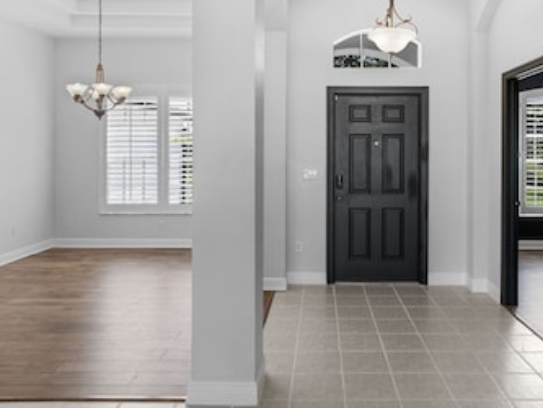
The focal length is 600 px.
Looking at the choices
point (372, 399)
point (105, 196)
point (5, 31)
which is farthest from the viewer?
point (105, 196)

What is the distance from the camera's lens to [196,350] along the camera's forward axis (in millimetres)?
3512

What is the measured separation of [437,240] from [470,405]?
321 cm

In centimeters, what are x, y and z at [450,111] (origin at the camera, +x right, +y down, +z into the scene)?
(194, -99, 623)

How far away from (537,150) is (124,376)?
24.3 ft

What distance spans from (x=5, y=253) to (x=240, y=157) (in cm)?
591

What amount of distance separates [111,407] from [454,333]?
254 centimetres

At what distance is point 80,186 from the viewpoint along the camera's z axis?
9510 millimetres

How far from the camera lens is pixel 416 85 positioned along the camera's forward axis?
20.5 feet

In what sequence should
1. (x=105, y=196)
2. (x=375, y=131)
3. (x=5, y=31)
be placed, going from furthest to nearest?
1. (x=105, y=196)
2. (x=5, y=31)
3. (x=375, y=131)

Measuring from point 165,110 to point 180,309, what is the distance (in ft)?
14.4

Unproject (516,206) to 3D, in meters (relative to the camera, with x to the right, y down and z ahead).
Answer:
(2.25, 0.03, 5.28)

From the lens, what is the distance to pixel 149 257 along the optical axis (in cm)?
870

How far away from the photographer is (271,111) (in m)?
6.24

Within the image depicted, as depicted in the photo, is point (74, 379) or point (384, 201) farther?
point (384, 201)

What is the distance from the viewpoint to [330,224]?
21.2ft

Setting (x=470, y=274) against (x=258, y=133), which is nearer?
(x=258, y=133)

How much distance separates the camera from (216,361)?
11.5 ft

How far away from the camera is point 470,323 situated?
15.9 feet

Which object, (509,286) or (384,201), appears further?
(384,201)

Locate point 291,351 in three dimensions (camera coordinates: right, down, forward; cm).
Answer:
(15, 104, 432)

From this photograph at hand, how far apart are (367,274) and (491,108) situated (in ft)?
7.28

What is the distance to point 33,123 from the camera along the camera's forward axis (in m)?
8.84
